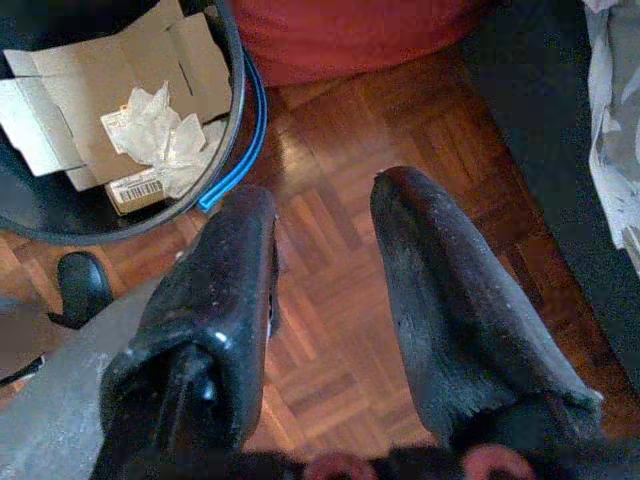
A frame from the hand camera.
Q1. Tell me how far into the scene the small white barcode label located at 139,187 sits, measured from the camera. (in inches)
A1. 17.8 inches.

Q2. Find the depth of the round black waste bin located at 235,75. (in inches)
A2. 13.8 inches.

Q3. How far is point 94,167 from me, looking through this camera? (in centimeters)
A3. 46.9 centimeters.

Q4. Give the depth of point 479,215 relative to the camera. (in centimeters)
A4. 67.7 centimeters.

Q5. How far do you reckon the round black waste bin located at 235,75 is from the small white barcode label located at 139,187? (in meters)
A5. 0.185 meters.

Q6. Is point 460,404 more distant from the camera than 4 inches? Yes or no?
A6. No.

